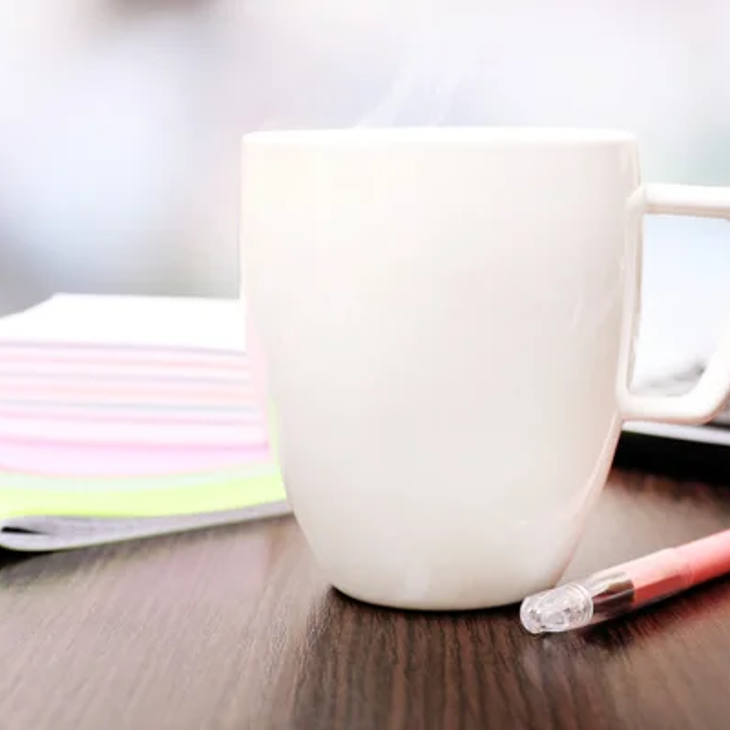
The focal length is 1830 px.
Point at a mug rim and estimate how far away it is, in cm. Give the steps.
Location: (440, 137)
Endpoints: (243, 137), (634, 137)
Apparent size = 634 - 243 = 391 px
Actual size ≈ 8.2 cm
Distance from the camera = focal length * actual size / apparent size = 1830 * 8.2 / 391 = 38.4 cm
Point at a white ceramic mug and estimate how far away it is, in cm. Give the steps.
Location: (464, 344)
Endpoints: (351, 595), (559, 132)
Apparent size = sqrt((559 - 351)^2 + (595 - 132)^2) = 508 px
Actual size ≈ 11.0 cm
Distance from the camera = focal length * actual size / apparent size = 1830 * 11.0 / 508 = 39.6 cm
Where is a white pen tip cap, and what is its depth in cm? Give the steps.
Location: (557, 610)
Endpoints: (521, 619), (590, 601)
Apparent size = sqrt((590 - 521)^2 + (619 - 601)^2) = 71 px
Actual size ≈ 1.6 cm
Distance from the camera = focal length * actual size / apparent size = 1830 * 1.6 / 71 = 41.2 cm
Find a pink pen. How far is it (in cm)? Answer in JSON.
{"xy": [696, 561], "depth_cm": 43.8}
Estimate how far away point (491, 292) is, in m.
0.388
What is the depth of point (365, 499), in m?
0.406
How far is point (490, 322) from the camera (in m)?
0.390
